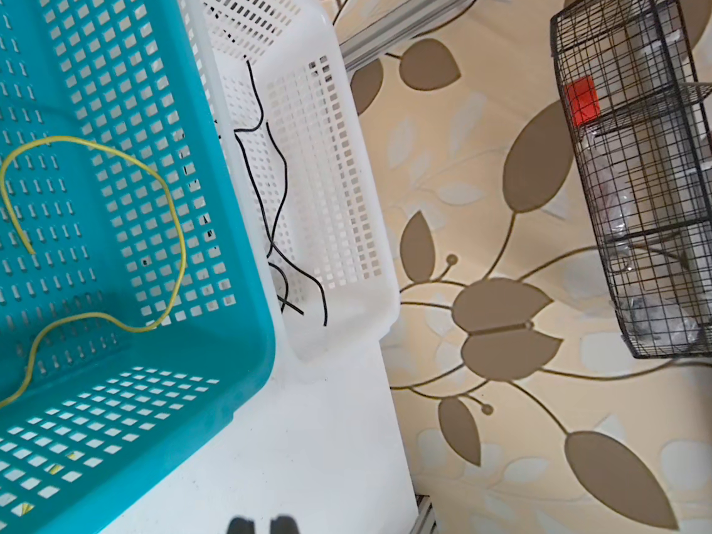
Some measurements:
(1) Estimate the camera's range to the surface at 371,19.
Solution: 709 mm
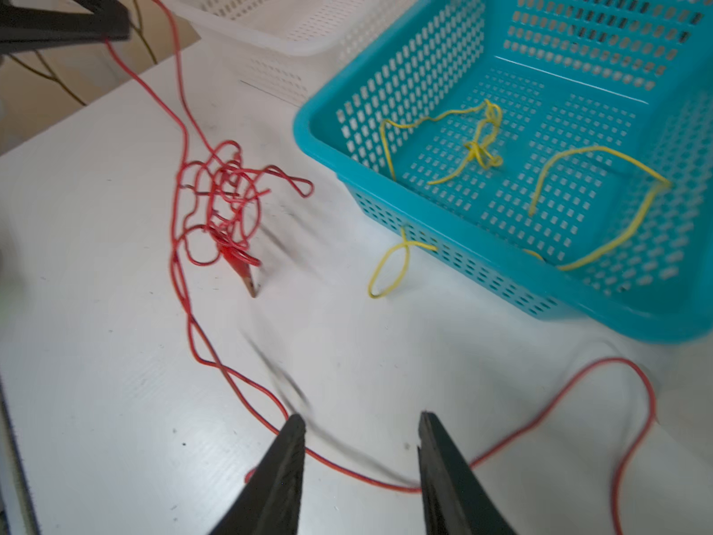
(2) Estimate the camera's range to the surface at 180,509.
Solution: 216 mm
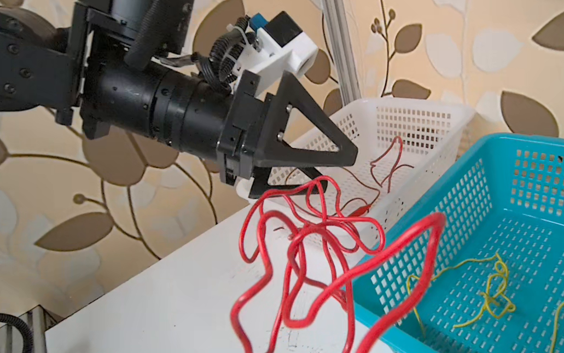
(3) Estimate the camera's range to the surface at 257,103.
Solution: 285 mm
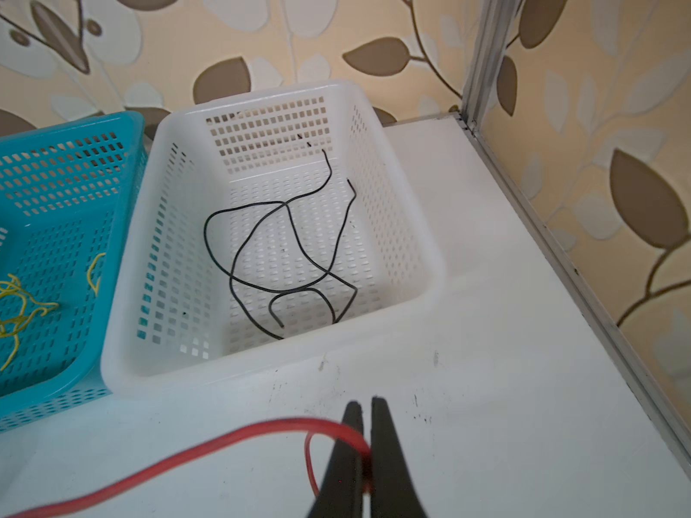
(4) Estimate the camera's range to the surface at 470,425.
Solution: 258 mm
